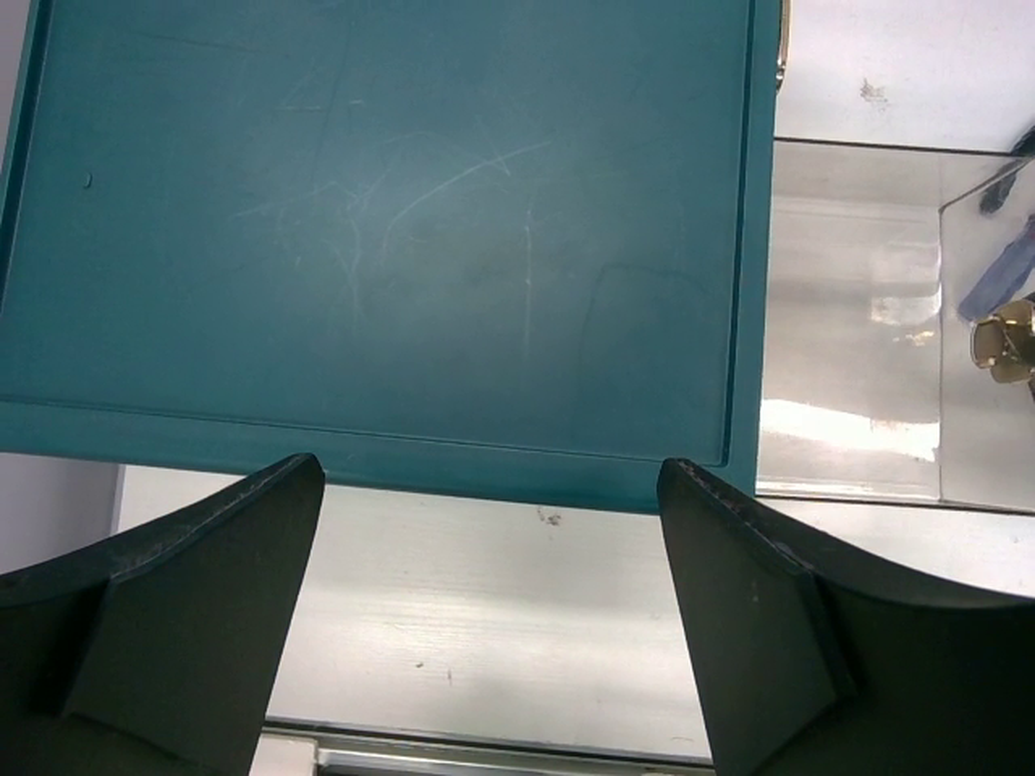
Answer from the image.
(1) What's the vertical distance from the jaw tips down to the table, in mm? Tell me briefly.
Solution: I'd estimate 256 millimeters.
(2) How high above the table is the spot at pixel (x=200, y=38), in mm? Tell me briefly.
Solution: It's 234 millimeters up.
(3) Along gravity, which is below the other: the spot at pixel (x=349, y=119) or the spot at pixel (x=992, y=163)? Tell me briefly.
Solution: It's the spot at pixel (x=992, y=163).
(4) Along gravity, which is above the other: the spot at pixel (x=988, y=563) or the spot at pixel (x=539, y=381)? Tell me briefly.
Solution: It's the spot at pixel (x=539, y=381).
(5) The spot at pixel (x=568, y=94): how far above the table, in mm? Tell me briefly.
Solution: Its height is 232 millimeters.
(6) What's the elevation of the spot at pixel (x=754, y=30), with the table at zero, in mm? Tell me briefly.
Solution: It's 232 millimeters up.
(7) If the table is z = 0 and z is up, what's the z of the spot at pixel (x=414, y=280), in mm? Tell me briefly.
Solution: Its height is 233 millimeters.
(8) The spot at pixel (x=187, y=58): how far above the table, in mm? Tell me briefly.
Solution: Its height is 234 millimeters.
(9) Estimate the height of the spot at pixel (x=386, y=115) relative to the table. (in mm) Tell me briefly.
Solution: It's 233 millimeters up.
